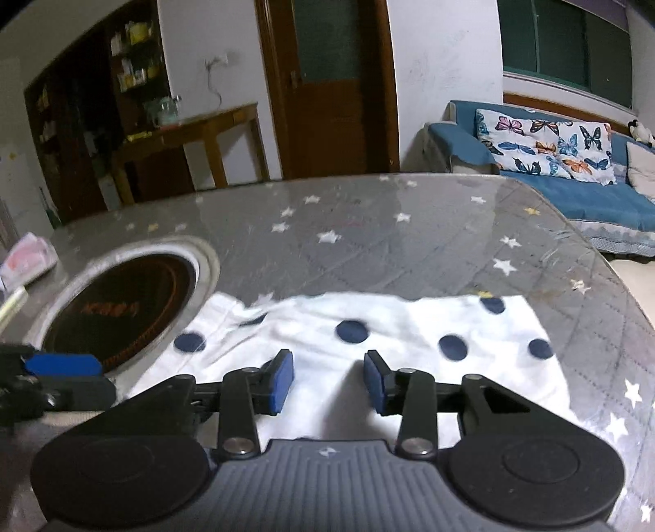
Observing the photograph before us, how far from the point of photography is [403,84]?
164.7 cm

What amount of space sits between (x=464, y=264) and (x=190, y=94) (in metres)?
2.385

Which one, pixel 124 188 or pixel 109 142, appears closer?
pixel 124 188

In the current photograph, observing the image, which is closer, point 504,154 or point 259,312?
point 259,312

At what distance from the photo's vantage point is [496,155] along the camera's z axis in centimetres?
144.3

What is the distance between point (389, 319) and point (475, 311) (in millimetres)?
61

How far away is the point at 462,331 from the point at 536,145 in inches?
77.97

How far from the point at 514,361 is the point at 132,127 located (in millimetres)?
3014

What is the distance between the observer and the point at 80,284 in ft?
1.132

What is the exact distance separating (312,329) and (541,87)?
287.9cm

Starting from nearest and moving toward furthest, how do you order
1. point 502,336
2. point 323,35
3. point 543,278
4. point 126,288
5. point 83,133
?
point 502,336 → point 543,278 → point 126,288 → point 323,35 → point 83,133

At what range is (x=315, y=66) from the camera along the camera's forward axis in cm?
182.1

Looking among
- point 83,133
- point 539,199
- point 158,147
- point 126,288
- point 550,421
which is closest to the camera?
point 550,421

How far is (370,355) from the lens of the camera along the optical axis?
0.135 m

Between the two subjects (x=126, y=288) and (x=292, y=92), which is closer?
(x=126, y=288)

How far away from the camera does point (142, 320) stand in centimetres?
26.9

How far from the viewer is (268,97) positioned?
1818 millimetres

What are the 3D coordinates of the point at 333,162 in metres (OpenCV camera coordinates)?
(0.056, -0.951, 2.256)

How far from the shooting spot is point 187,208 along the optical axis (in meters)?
0.492

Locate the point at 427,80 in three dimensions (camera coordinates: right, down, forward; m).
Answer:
(0.671, -1.342, 1.597)

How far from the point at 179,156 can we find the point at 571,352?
264.4 centimetres

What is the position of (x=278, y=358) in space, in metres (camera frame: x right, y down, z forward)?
(-0.019, 0.031, 0.123)

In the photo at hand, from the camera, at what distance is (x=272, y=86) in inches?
69.73
